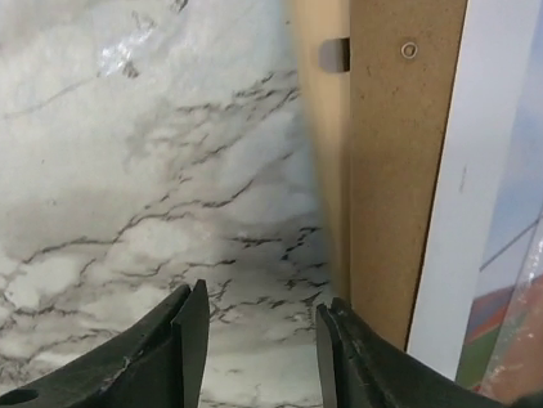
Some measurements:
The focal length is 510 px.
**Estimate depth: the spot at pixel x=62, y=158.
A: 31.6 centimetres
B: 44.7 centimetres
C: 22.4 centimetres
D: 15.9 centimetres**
D

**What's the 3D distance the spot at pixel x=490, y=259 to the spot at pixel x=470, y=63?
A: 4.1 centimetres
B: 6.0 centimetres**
B

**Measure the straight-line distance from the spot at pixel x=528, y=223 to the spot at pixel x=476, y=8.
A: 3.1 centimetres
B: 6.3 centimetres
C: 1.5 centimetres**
B

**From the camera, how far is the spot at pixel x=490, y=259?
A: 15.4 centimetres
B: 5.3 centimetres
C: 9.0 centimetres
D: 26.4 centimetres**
A

